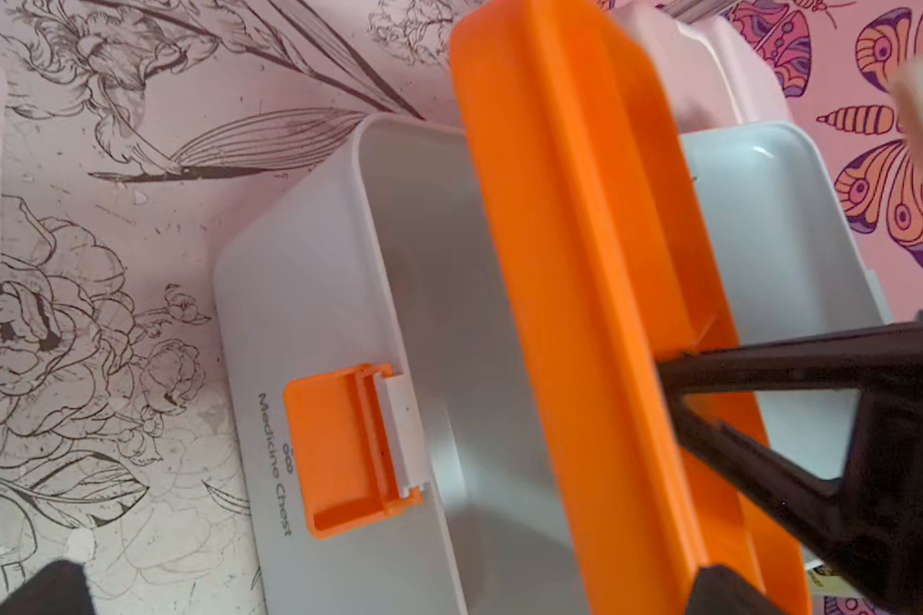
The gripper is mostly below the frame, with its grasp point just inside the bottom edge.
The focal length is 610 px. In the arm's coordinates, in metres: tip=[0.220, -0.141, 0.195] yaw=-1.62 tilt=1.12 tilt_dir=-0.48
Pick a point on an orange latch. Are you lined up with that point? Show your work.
Orange latch: pixel (352, 492)
Spot straight below the gripper: (51, 602)
Gap right in the picture ≈ 0.052 m
Gap up in the picture ≈ 0.029 m
Picture right, in the arm's axes = (cos(yaw), sin(yaw)) = (cos(-1.62), sin(-1.62)) = (-0.049, -0.999)
Picture up, in the arm's axes = (-sin(yaw), cos(yaw)) = (0.999, -0.049)
Move = gap right × picture right + gap up × picture up = 0.052 × (-0.049, -0.999) + 0.029 × (0.999, -0.049) = (0.026, -0.053) m
Target = tip + move = (0.220, -0.141) + (0.026, -0.053) = (0.246, -0.194) m
Length of the move = √(0.026² + (-0.053)²) = 0.059 m
Lined up (within 0.02 m)? 0.059 ≥ 0.02, so no
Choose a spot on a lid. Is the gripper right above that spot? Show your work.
Lid: pixel (589, 191)
Spot straight below the gripper: (51, 602)
Gap right in the picture ≈ 0.038 m
Gap up in the picture ≈ 0.076 m
Picture right, in the arm's axes = (cos(yaw), sin(yaw)) = (cos(-1.62), sin(-1.62)) = (-0.049, -0.999)
Picture up, in the arm's axes = (-sin(yaw), cos(yaw)) = (0.999, -0.049)
Move = gap right × picture right + gap up × picture up = 0.038 × (-0.049, -0.999) + 0.076 × (0.999, -0.049) = (0.074, -0.042) m
Target = tip + move = (0.220, -0.141) + (0.074, -0.042) = (0.294, -0.183) m
Length of the move = √(0.074² + (-0.042)²) = 0.085 m
Lined up (within 0.02 m)? 0.085 ≥ 0.02, so no
